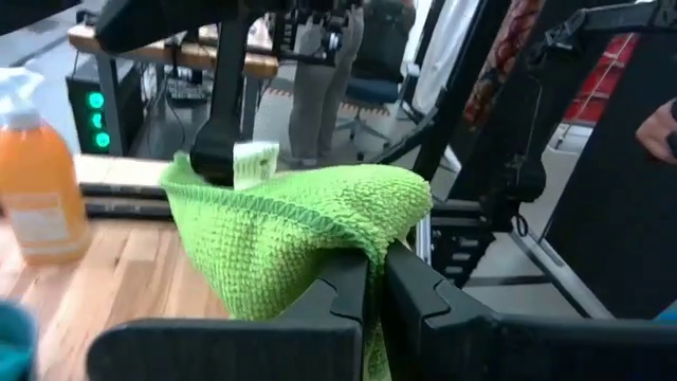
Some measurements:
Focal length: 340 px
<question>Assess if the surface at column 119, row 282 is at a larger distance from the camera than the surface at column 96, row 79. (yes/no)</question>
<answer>No</answer>
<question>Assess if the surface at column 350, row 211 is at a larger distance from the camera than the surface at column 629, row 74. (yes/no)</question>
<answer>No</answer>
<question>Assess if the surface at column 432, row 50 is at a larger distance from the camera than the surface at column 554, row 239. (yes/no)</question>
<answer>Yes</answer>
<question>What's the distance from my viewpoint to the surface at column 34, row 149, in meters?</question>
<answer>0.39 meters</answer>
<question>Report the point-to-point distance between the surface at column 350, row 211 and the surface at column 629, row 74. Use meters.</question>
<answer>2.18 meters</answer>
